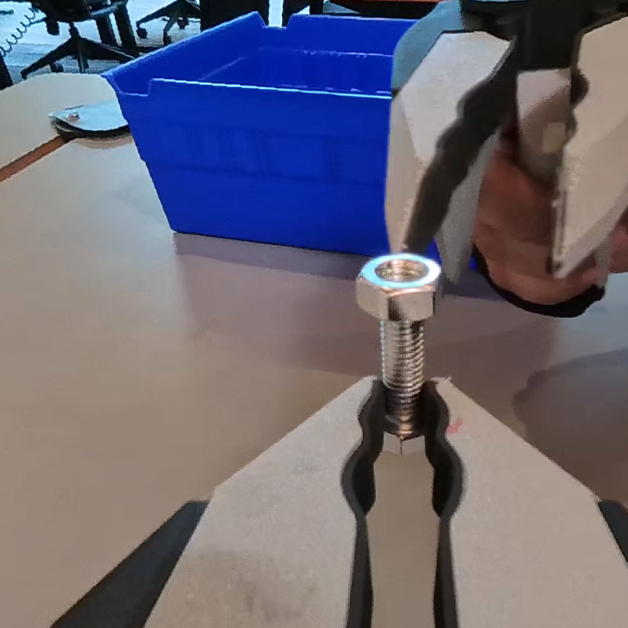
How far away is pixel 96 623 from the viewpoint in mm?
74

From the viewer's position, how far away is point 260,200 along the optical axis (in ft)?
1.448

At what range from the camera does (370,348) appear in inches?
13.57

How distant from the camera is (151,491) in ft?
0.884

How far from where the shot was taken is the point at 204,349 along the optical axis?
35.9 cm

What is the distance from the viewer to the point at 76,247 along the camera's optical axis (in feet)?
1.573

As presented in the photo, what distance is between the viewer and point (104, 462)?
0.946 feet

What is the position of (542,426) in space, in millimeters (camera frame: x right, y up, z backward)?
(110, -55, -276)

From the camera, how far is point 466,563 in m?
0.077

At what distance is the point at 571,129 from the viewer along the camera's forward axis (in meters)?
0.152
